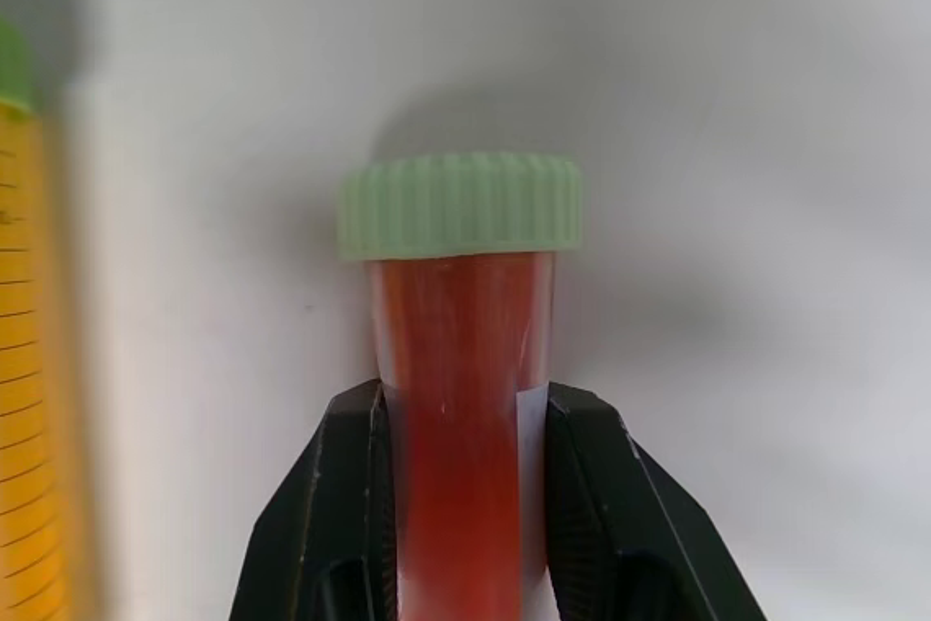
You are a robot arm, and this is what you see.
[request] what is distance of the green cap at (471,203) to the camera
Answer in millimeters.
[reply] about 75 mm
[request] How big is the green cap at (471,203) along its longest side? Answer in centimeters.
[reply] about 3.1 cm
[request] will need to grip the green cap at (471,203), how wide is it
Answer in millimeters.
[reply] about 11 mm
